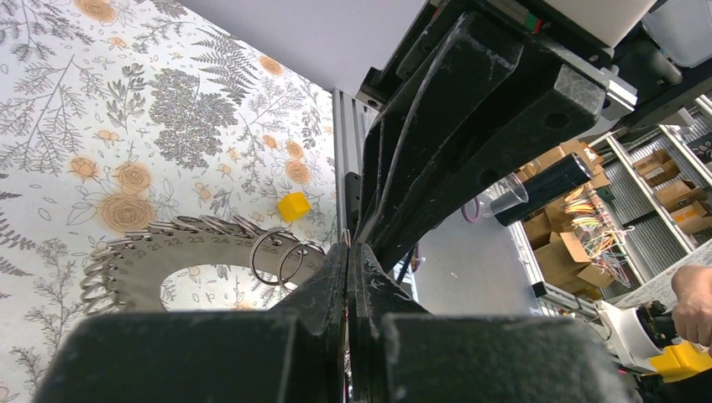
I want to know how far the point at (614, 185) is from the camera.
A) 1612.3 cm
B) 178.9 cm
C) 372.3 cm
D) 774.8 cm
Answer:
C) 372.3 cm
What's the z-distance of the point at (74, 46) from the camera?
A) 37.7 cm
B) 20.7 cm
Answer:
A) 37.7 cm
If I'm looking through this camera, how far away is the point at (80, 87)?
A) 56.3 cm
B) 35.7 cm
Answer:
B) 35.7 cm
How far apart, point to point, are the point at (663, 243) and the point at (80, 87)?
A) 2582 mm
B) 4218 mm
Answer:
B) 4218 mm
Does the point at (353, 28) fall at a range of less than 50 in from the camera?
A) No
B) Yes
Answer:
B) Yes
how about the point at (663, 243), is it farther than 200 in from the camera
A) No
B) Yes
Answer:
A) No
